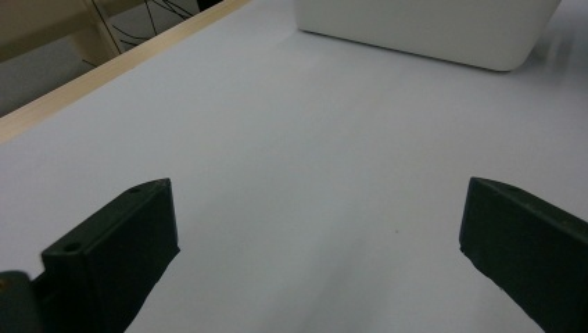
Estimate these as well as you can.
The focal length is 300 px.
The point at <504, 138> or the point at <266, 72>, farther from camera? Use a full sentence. Between the point at <504, 138> and the point at <266, 72>, the greater distance from the camera belongs to the point at <266, 72>.
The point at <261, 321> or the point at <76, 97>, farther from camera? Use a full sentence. Between the point at <261, 321> and the point at <76, 97>, the greater distance from the camera belongs to the point at <76, 97>.
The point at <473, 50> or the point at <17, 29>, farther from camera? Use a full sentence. Between the point at <473, 50> and the point at <17, 29>, the greater distance from the camera belongs to the point at <17, 29>.
